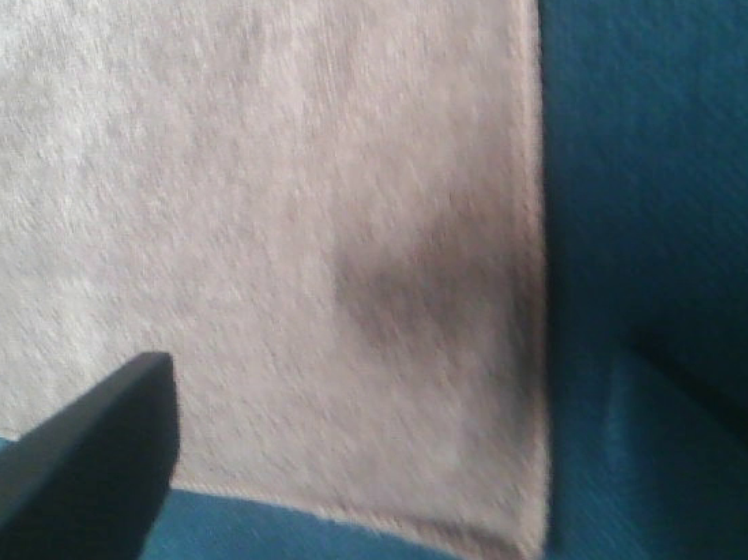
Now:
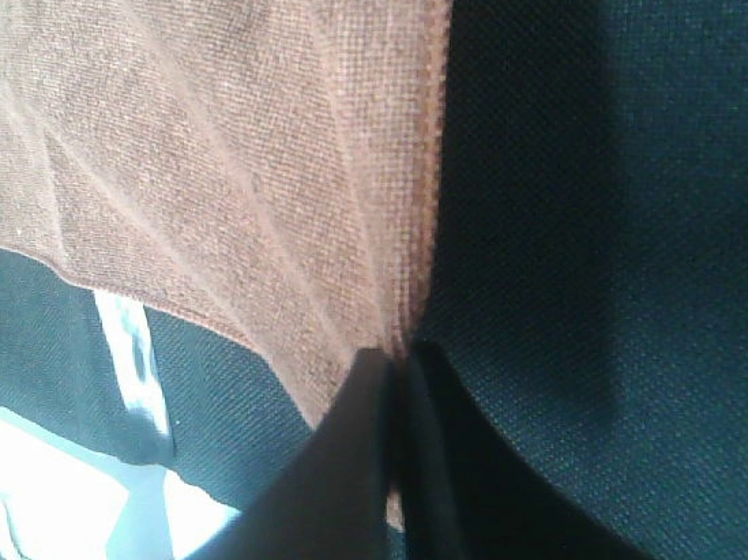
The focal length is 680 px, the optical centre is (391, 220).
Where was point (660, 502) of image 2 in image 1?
out of view
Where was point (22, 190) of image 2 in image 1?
out of view
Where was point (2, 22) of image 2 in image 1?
out of view
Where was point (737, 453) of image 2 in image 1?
out of view
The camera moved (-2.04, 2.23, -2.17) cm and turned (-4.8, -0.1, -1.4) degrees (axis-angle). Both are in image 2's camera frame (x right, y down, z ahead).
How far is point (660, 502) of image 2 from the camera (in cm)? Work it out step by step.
In image 1: out of view, so can't triangulate
Estimated depth ≈ 16.1 cm
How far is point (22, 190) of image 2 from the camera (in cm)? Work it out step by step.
In image 1: out of view, so can't triangulate
Estimated depth ≈ 25.4 cm
